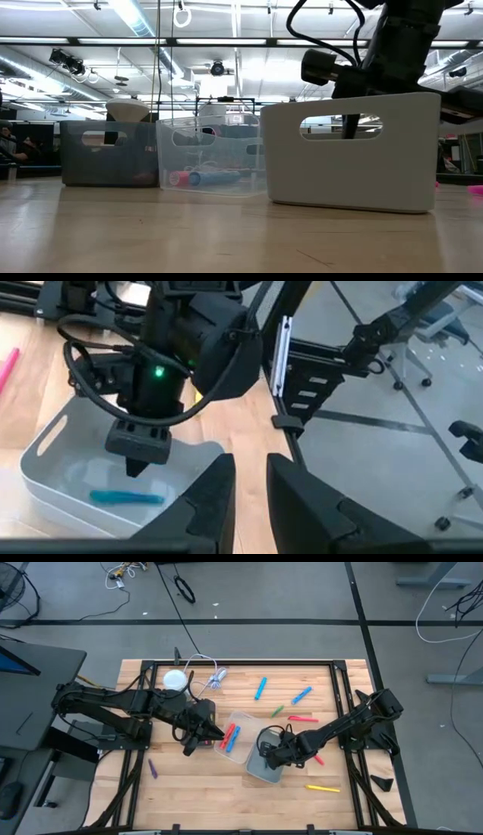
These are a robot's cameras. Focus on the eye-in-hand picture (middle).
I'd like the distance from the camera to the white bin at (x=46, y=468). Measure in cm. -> Maybe 38.0 cm.
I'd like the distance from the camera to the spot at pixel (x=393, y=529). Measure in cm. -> Maybe 6.4 cm.
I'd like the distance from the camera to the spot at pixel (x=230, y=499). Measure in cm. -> Maybe 7.8 cm.
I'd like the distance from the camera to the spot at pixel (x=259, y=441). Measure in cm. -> Maybe 57.7 cm.
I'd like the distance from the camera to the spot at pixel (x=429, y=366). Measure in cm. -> Maybe 322.9 cm.
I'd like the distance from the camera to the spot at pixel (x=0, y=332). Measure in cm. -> Maybe 51.7 cm.
